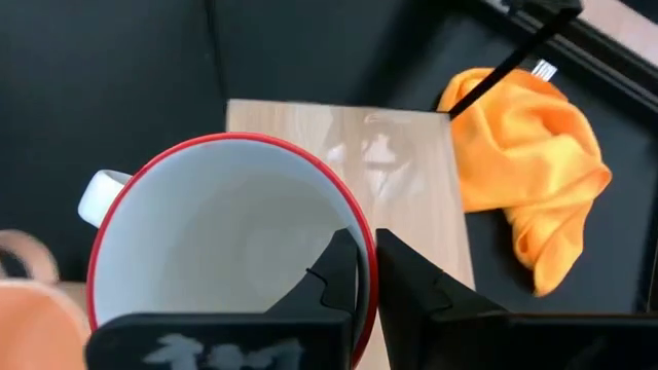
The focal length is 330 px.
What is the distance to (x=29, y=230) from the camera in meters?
0.253

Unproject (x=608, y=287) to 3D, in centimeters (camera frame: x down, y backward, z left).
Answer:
(10.6, -34.7, -29.2)

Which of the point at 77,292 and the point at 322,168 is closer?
the point at 322,168

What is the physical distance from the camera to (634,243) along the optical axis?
1.213 feet

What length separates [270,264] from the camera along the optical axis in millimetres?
130

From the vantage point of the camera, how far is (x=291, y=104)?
0.917 ft

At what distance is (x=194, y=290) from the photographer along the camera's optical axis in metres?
0.118

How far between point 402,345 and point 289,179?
6.1 cm

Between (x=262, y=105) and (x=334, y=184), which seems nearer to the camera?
(x=334, y=184)

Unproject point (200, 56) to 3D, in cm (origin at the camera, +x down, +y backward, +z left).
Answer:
(-12.9, -32.7, 12.8)

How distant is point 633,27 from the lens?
471 mm

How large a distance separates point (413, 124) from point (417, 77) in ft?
0.343

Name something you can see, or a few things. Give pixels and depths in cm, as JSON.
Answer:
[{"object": "handle", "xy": [101, 195], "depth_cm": 11.6}]

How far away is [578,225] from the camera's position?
0.335m

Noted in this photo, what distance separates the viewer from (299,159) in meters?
0.097

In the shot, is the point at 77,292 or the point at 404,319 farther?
the point at 77,292

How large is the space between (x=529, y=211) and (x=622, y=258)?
5.63 inches
